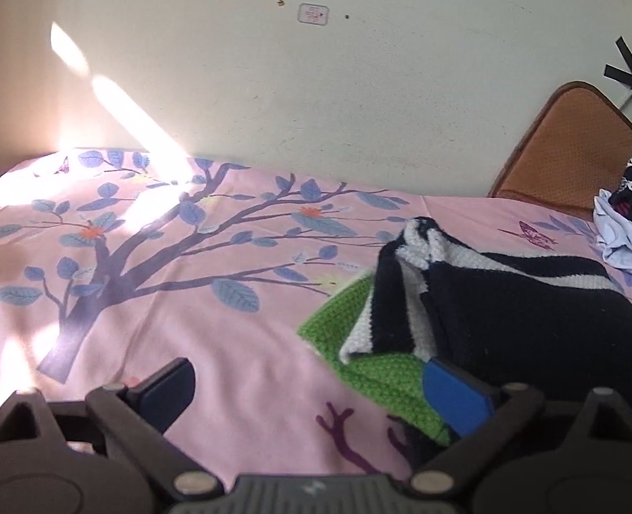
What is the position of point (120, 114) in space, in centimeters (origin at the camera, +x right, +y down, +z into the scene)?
(-25.1, -18.5, 45.0)

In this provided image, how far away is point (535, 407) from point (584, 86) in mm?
543

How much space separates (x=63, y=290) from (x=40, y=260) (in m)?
0.058

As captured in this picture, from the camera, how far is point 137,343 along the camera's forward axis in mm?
222

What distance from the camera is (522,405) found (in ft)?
0.268

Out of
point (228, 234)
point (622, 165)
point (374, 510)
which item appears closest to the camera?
point (374, 510)

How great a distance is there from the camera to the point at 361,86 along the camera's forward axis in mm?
447

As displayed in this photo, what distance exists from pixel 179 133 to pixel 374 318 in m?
0.388

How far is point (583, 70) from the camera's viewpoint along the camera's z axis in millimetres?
419

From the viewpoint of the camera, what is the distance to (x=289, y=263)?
1.059 feet

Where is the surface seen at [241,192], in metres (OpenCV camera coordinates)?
(-0.084, -0.073, 0.445)

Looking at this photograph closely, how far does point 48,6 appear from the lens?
1.171ft

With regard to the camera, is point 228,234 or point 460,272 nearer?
point 460,272

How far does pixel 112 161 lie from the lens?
0.464 metres

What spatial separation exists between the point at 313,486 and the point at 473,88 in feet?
1.644

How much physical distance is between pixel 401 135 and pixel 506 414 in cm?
44.6

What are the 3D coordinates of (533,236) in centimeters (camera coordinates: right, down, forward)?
(25.8, -2.5, 42.7)

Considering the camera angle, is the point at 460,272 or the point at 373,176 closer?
the point at 460,272

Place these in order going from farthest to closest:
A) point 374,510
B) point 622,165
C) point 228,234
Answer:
point 622,165 > point 228,234 > point 374,510

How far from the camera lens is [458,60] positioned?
16.82 inches

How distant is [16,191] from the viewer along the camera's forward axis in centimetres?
38.7

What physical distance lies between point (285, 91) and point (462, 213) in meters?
0.261

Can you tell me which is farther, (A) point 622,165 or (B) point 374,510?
(A) point 622,165
